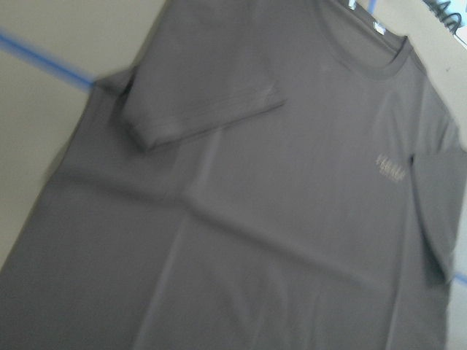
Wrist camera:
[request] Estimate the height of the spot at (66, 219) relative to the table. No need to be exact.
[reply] about 0 millimetres
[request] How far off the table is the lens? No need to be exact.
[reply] about 279 millimetres
